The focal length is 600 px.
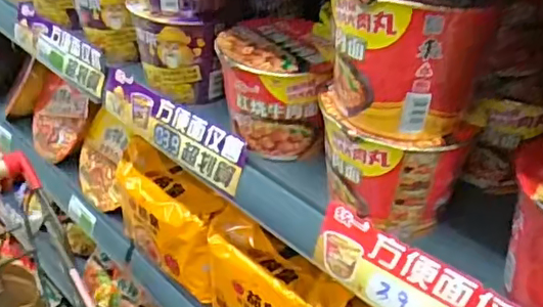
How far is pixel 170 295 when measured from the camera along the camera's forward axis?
844mm

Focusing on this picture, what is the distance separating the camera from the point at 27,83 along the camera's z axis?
1.074 metres

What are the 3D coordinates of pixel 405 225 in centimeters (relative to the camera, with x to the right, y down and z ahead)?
(11.1, 6.0, 49.2)

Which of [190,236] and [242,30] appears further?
[190,236]

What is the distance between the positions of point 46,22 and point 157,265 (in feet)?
1.198

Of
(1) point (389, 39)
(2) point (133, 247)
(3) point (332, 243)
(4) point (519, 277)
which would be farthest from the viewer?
(2) point (133, 247)

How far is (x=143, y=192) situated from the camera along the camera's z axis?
2.595ft

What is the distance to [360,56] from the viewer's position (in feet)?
1.367

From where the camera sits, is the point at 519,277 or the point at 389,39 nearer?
the point at 389,39

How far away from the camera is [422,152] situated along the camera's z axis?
0.439 m

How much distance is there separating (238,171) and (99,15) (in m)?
0.276

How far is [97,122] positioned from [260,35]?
47.6 cm

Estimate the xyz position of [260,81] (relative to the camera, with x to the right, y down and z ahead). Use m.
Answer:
(-0.010, -0.064, 0.531)

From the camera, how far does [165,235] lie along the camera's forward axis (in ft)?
2.522

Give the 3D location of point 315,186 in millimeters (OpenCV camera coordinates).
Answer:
(42, 32, 571)

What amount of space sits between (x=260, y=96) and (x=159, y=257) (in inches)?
14.54

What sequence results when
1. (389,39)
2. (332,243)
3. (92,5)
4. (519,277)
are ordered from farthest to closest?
(92,5) → (332,243) → (519,277) → (389,39)

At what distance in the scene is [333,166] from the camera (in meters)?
0.493

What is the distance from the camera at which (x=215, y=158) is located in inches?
23.99

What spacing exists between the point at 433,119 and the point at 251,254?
333 mm

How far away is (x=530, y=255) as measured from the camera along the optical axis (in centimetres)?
42.0

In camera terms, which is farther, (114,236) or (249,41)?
(114,236)

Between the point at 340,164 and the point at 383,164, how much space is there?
4.5cm
